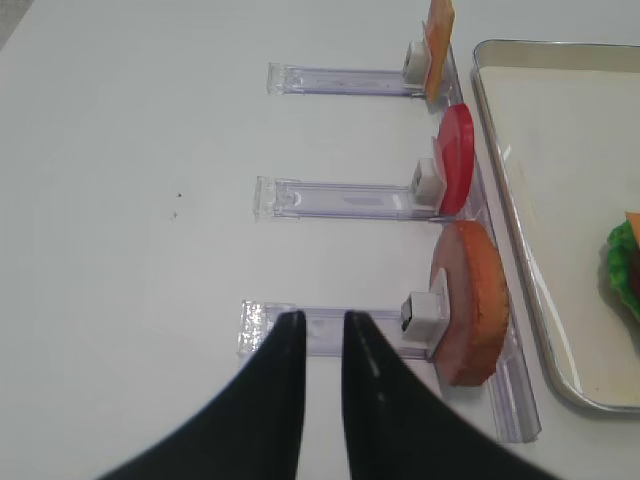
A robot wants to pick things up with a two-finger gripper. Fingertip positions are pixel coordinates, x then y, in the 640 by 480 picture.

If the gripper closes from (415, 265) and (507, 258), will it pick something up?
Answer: Yes

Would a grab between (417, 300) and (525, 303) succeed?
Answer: Yes

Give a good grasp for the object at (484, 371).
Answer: [[419, 288], [525, 319]]

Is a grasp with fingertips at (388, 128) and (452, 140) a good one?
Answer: No

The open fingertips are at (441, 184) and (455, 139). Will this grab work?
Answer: No

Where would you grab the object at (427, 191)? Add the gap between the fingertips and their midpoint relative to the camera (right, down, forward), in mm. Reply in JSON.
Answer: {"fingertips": [[417, 154], [476, 156]], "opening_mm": 43, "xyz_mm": [93, -46, 361]}

